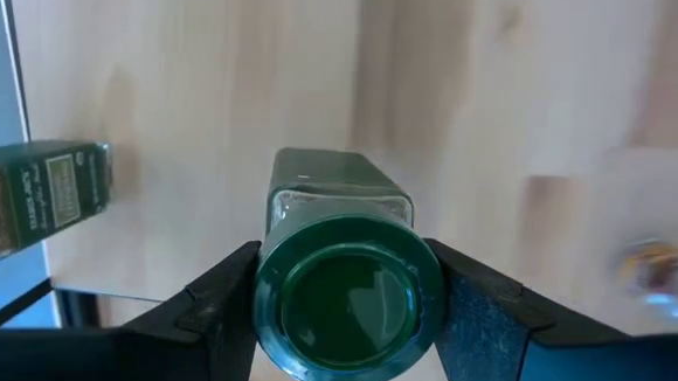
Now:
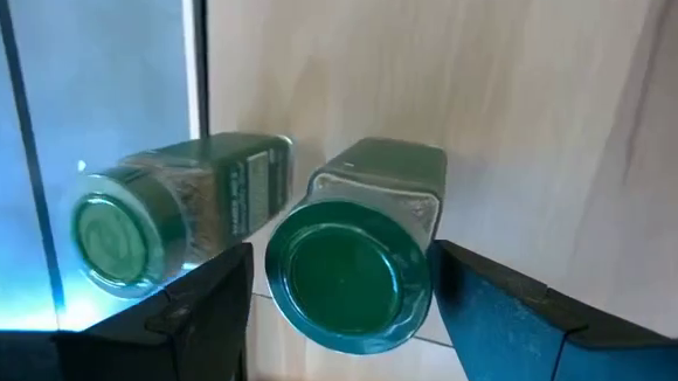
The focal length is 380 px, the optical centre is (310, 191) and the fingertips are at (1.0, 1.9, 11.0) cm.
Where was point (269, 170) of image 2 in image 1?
[76, 171]
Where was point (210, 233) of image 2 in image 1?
out of view
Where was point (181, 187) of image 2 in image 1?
out of view
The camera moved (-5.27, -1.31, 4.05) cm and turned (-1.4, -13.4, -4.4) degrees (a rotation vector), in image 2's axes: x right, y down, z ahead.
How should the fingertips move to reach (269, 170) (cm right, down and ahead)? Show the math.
Same point in image 1: (76, 171)
Lens distortion: small
Without the rotation = (76, 171) rotated by (1.4, 13.4, 4.4) degrees = (187, 151)
Disparity in x = 187 - 269 = -82 px
Pixels from centre = 187 - 310 = -123 px
Depth = (focal length * move right - pixels from centre * move ahead) / disparity = (380 * (-5.27) - (-123) * 4.05) / (-82) = (-2002.6 - (-498.15)) / (-82) = -1504.45 / (-82) = 18.3 cm
Right of the camera = (x - centre x) * depth / focal length = (269 - 310) * 18.3 / 380 = -2.0 cm
Down from the camera = (y - centre y) * depth / focal length = (170 - 191) * 18.3 / 380 = -1.0 cm
Offset = (right, down, depth) - fingertips = (-2.0, -1.0, 18.3) - (1.0, 1.9, 11.0) = (-3.0, -2.9, 7.3) cm
If I closed now, would that point be between the fingertips? no
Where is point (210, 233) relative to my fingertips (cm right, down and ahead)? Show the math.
Same point in image 1: out of view, so can't triangulate
Depth by eye ≈ 13.9 cm
Right of the camera = (x - centre x) * depth / focal length = (210 - 310) * 13.9 / 380 = -3.7 cm
Down from the camera = (y - centre y) * depth / focal length = (233 - 191) * 13.9 / 380 = 1.5 cm
Offset = (right, down, depth) - fingertips = (-3.7, 1.5, 13.9) - (1.0, 1.9, 11.0) = (-4.7, -0.4, 2.9) cm
If I closed now, would that point be between the fingertips? no
